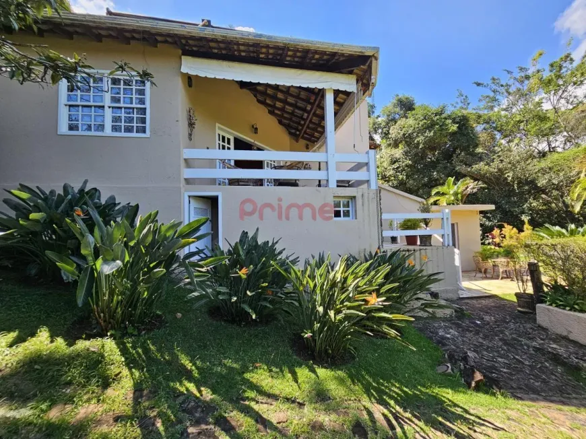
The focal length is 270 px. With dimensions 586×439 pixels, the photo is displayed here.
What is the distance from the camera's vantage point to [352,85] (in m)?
6.51

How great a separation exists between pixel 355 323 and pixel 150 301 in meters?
2.51

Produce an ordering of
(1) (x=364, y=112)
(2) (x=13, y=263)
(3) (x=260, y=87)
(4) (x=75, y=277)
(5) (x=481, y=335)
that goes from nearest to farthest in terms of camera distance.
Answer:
(4) (x=75, y=277), (2) (x=13, y=263), (5) (x=481, y=335), (3) (x=260, y=87), (1) (x=364, y=112)

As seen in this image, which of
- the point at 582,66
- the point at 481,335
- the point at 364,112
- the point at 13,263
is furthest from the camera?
the point at 582,66

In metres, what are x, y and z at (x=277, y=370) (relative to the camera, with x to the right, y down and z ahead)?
(-0.17, 1.66, 3.00)

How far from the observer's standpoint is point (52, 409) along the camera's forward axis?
2002mm

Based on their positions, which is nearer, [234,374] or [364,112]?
[234,374]

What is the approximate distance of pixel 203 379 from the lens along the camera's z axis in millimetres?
2645

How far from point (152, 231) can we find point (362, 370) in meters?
2.87

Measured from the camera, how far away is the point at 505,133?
787 inches

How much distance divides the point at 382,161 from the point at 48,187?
18123 mm

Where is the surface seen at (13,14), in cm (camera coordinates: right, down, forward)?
(-325, -238, 318)

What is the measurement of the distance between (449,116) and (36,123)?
20.0 meters

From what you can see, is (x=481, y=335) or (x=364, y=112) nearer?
(x=481, y=335)

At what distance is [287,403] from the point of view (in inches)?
101

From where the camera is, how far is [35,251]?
3.52m

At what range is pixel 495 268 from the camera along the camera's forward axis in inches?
453

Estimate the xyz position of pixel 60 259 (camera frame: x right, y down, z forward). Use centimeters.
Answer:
(-216, 37, 255)

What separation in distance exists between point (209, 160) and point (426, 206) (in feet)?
21.9

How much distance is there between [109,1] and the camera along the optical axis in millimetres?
6805

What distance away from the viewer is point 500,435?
2.56m

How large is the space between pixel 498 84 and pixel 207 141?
25.1m

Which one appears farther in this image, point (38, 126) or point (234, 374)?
point (38, 126)
